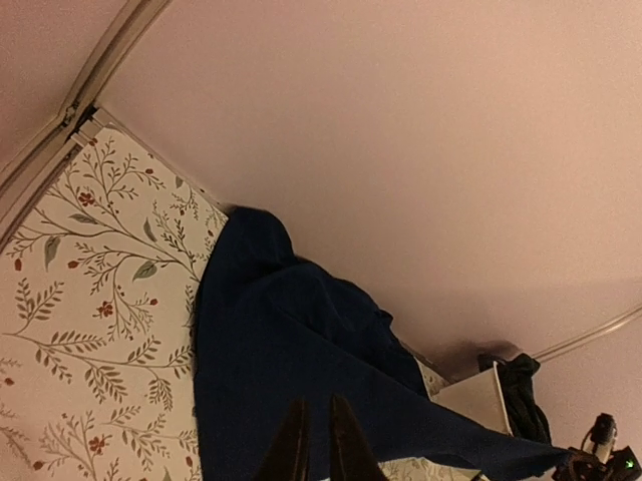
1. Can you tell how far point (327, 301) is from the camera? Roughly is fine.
49 centimetres.
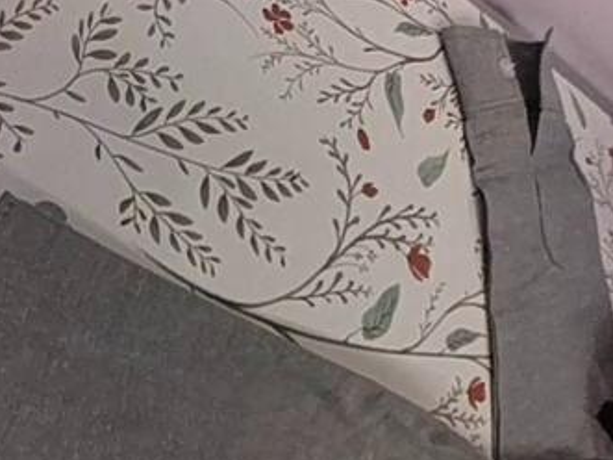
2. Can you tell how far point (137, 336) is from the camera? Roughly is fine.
20 centimetres.
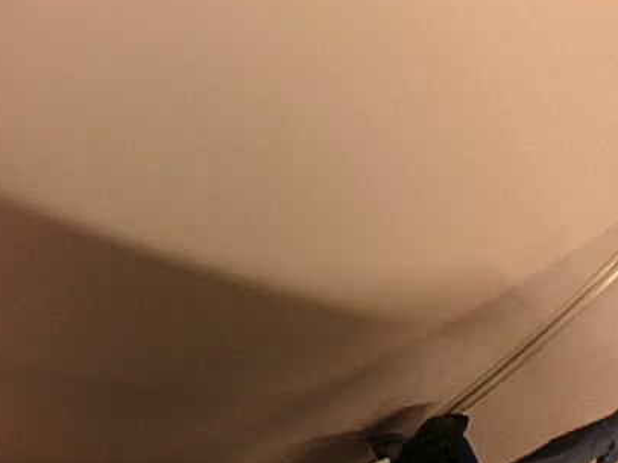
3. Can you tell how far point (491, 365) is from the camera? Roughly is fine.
94 centimetres.
